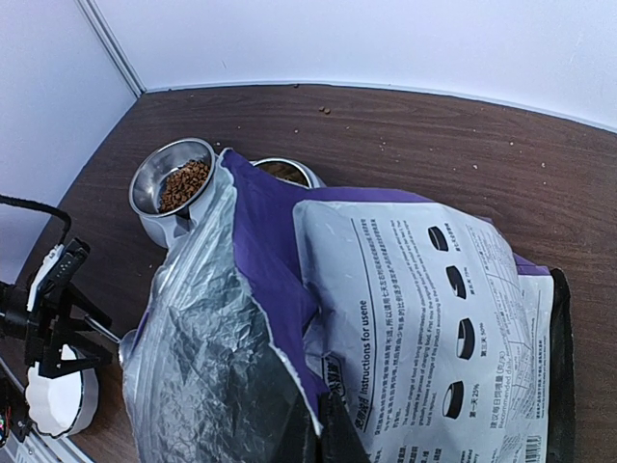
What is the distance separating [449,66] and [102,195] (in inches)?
26.67

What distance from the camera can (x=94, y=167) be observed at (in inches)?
23.63

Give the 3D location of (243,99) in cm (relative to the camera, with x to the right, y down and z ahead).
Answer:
(-13.7, -25.3, 59.8)

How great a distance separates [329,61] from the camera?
1.819ft

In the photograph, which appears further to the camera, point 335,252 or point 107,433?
point 107,433

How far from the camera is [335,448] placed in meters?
0.061

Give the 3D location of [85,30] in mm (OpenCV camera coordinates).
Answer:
(-554, -483, 556)

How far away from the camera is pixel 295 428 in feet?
0.226

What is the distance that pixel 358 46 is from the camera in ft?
1.674

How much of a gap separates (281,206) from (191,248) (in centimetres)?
4.9

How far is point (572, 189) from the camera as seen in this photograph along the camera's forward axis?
361 millimetres

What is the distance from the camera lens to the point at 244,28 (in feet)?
1.769

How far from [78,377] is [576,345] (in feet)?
2.044

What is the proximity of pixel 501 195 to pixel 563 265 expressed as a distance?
124 millimetres

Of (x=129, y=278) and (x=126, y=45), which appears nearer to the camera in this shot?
(x=129, y=278)

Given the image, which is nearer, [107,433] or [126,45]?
[107,433]

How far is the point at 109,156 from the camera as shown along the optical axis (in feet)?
1.990
